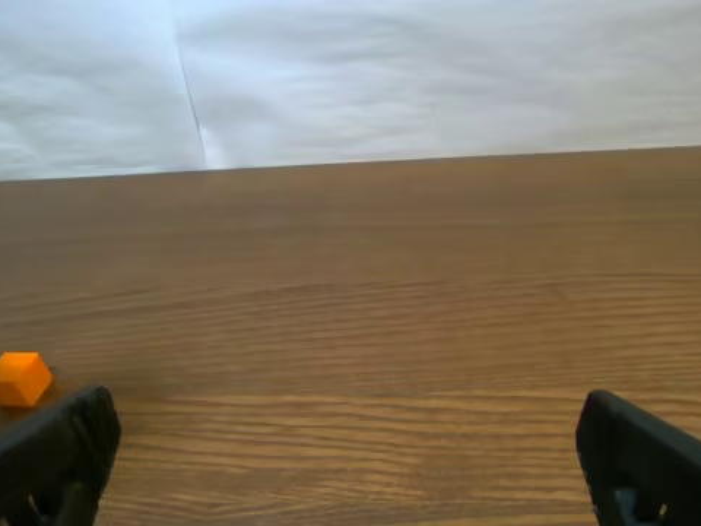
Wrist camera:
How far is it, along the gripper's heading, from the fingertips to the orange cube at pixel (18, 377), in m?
around 0.171 m
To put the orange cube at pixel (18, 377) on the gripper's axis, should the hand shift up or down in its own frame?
down
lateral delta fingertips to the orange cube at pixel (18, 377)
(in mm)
left by 226 mm
